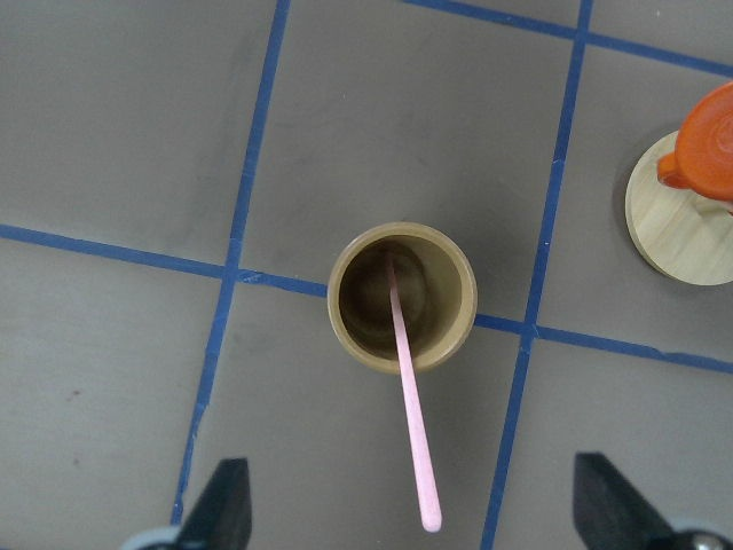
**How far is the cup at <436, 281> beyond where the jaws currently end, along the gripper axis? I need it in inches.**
8.1 in

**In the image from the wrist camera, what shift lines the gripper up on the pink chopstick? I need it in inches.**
right by 0.5 in, then down by 1.5 in

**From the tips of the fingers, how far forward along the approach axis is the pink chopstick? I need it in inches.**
1.8 in

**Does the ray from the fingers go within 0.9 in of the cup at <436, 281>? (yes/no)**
no

